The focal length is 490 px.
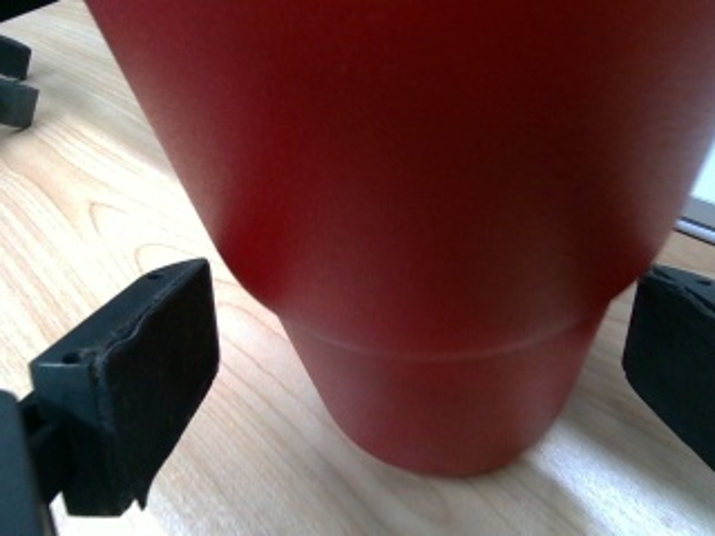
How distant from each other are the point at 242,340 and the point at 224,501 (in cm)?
5.0

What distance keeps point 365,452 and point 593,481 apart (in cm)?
5.7

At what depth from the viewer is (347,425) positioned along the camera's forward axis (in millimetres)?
121

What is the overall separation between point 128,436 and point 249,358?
3.46 inches

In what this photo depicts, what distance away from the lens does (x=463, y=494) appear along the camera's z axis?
0.389 feet

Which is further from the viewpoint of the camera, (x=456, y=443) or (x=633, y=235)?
(x=456, y=443)

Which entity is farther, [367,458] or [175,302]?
[367,458]

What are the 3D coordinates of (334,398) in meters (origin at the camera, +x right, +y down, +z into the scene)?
(-0.005, 0.029, 0.110)

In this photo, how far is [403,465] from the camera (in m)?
0.12

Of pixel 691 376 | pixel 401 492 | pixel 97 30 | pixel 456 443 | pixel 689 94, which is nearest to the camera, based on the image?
pixel 689 94

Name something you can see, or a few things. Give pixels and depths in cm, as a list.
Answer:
- red cup (434,224): 5.1 cm

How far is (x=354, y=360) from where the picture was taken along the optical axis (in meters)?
0.08

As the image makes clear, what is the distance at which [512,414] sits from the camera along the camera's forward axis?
9.4 centimetres

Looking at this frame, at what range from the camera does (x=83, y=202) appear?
227 mm

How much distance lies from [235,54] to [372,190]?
17 millimetres

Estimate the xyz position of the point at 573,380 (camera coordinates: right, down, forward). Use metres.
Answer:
(0.045, 0.023, 0.098)

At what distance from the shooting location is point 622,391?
5.10 inches

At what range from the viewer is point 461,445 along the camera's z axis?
10.2 cm
